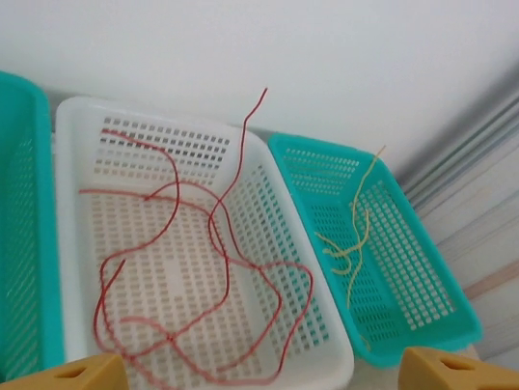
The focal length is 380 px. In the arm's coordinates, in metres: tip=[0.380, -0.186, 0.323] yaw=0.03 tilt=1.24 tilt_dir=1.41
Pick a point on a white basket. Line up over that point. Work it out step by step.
White basket: pixel (169, 282)
Where the gripper would land: below the image
Error right in the image ~ 0.042 m
Error up in the image ~ 0.212 m
Image right, in the arm's axes = (cos(yaw), sin(yaw)) = (cos(0.03), sin(0.03)) = (1.000, 0.030)
Image up, in the arm's axes = (-sin(yaw), cos(yaw)) = (-0.030, 1.000)
Move = error right * image right + error up * image up = 0.042 * (1.000, 0.030) + 0.212 * (-0.030, 1.000) = (0.036, 0.213) m
Goal = tip + move = (0.380, -0.186) + (0.036, 0.213) = (0.416, 0.027) m
Length of the move = sqrt(0.036**2 + 0.213**2) = 0.216 m
Lined up already (within 0.02 m)? 0.216 >= 0.02, so no
